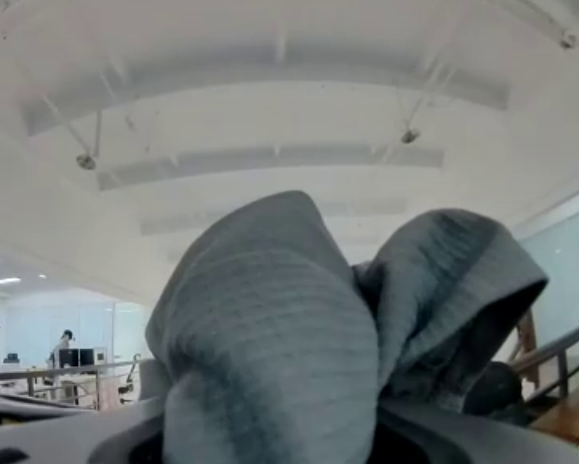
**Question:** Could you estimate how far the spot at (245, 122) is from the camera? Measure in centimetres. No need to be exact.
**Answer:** Around 285 centimetres.

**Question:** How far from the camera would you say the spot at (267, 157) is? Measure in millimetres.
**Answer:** I'd estimate 3441 millimetres.

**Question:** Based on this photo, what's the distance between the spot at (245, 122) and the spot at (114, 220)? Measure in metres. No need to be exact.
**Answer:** Looks like 2.86 metres.

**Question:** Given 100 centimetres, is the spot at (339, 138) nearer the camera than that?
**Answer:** Nope.

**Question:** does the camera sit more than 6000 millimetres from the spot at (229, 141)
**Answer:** Nope.

